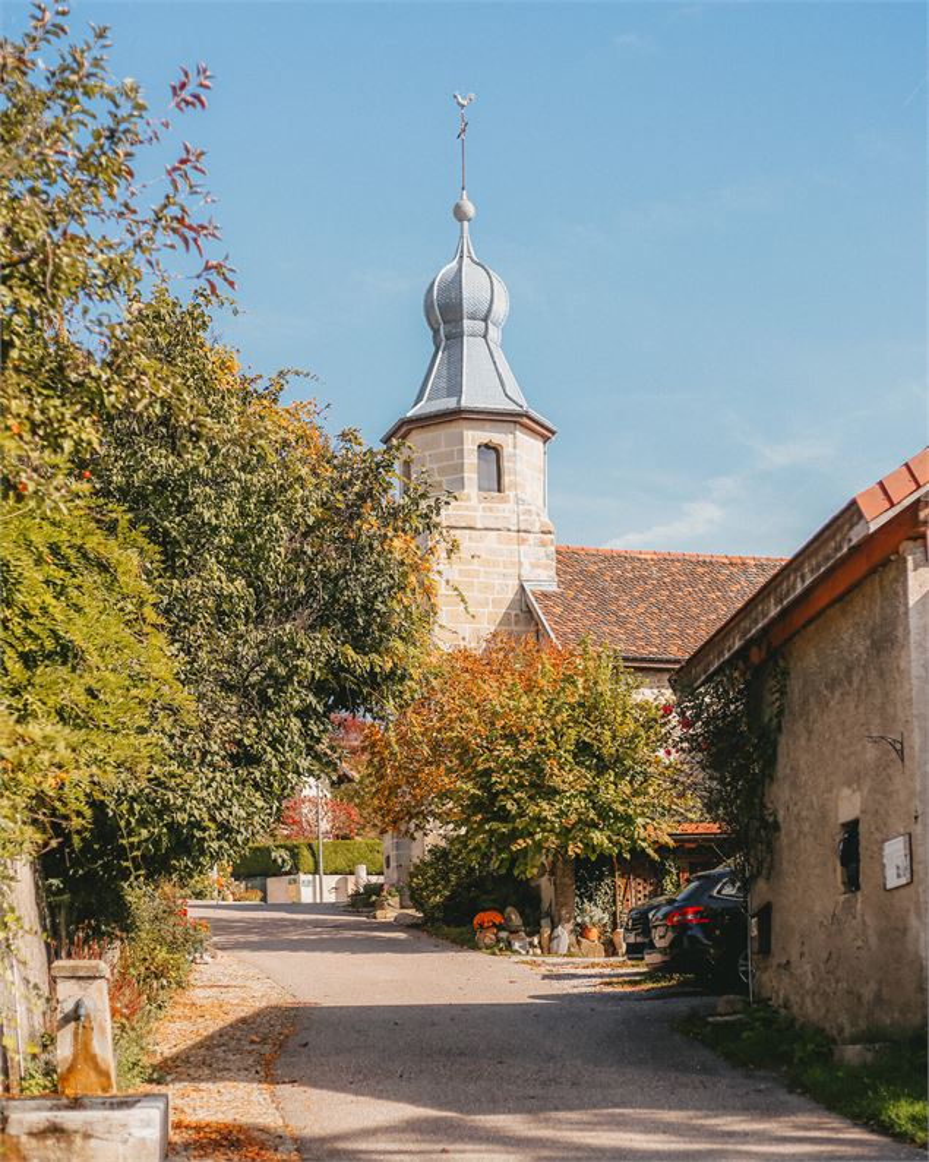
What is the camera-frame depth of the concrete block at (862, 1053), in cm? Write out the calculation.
Edges: (833, 1055), (884, 1055)
Actual span across the view ≈ 36.9 cm
Span in pixels = 884 − 833 = 51 px
Focal length ≈ 1530 px
Depth = focal length × actual span ÷ span in pixels = 1530 × 36.9 ÷ 51 = 1107.0 cm
